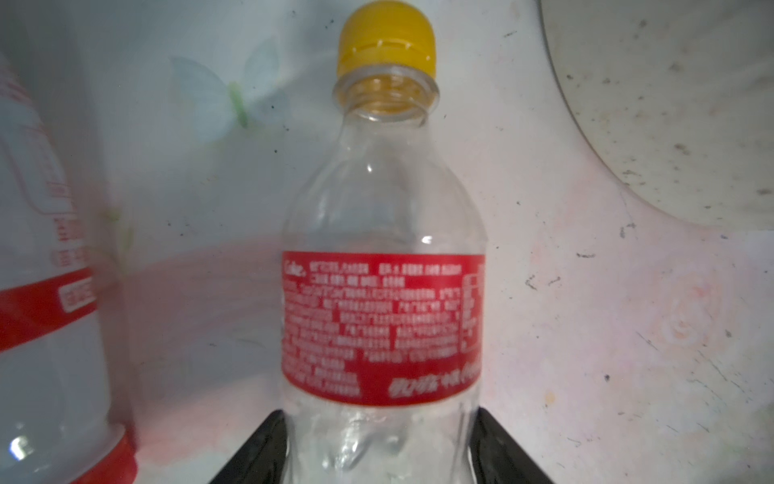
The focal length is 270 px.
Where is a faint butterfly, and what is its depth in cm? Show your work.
Position in the image: (248, 99)
Edges: (189, 100), (276, 81)
Apparent size = √((276 − 189)² + (100 − 81)²) = 89 px
True size ≈ 3.4 cm
Depth = focal length × true size / apparent size = 270 × 3.4 / 89 = 10.3 cm
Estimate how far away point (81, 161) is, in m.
0.102
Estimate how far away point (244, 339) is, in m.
0.113
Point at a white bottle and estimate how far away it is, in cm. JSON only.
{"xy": [60, 444], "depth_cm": 8.2}
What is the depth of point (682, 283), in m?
0.138
